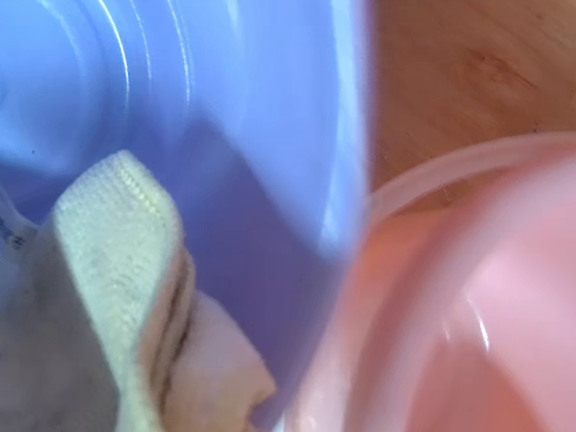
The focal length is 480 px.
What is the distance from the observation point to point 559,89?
407mm

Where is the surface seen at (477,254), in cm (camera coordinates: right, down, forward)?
(4.9, 0.9, 14.5)

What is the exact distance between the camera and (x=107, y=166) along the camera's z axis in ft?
0.31

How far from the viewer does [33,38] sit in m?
0.13

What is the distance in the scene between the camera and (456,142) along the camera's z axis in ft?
1.23

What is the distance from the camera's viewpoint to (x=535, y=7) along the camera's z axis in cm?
40.4

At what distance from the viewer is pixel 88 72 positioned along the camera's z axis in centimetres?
13.6

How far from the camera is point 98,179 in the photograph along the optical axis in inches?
3.70

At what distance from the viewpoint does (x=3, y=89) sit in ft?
0.42

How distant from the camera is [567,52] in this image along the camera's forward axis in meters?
0.41
